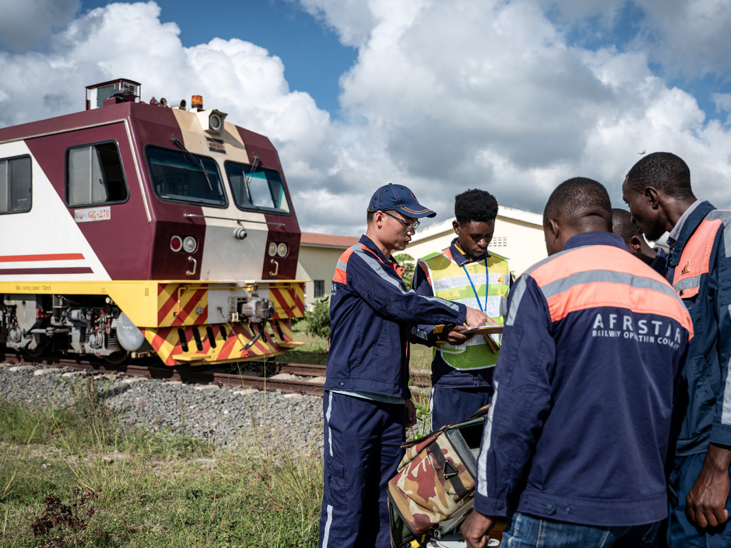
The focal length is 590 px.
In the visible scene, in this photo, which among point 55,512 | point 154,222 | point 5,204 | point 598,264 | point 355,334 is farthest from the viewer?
point 5,204

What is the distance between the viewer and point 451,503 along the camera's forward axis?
7.49ft

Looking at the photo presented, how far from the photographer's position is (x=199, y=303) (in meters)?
8.23

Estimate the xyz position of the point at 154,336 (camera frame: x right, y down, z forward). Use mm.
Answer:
(-2772, 826, 7874)

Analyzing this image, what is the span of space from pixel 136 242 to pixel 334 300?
17.8 feet

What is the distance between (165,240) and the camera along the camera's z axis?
7.79 metres

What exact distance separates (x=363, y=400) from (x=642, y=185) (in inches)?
64.4

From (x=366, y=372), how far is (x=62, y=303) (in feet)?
24.7

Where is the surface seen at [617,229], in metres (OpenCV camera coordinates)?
(1.49, -0.27, 3.49)

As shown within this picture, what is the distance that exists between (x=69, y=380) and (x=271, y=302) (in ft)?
9.74

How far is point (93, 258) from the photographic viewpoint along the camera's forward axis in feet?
27.2

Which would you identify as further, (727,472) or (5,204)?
(5,204)

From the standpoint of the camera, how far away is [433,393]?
3475 mm

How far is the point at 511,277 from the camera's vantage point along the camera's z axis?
387cm

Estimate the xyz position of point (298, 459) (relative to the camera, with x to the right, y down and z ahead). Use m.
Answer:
(-0.52, 1.44, 4.63)

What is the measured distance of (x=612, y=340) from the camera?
1.75 m

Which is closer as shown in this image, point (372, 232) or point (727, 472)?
point (727, 472)

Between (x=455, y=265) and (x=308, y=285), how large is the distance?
88.7 feet

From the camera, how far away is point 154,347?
7866 millimetres

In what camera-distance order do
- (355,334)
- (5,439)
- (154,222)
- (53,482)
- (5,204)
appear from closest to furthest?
(355,334) < (53,482) < (5,439) < (154,222) < (5,204)

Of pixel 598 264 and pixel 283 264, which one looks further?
pixel 283 264

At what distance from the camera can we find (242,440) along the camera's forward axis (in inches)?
220

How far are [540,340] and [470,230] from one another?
1.79 m
